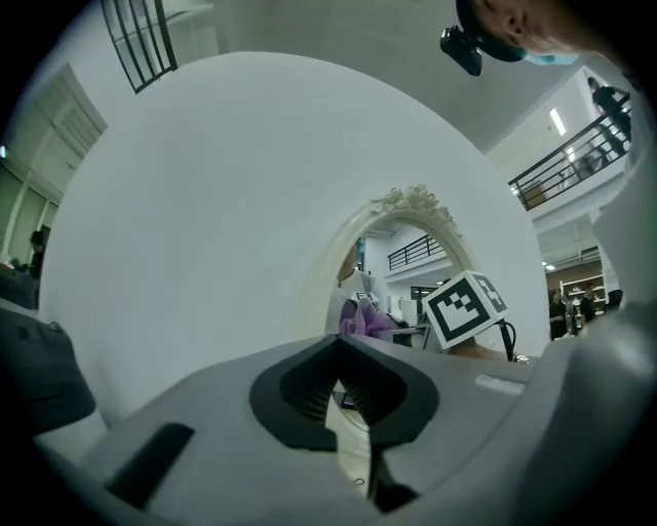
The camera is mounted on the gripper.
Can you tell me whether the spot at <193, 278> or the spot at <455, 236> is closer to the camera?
spot at <193, 278>
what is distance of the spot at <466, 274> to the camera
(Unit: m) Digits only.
0.140
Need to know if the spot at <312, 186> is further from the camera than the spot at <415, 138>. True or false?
False.
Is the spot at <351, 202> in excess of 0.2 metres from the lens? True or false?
True.
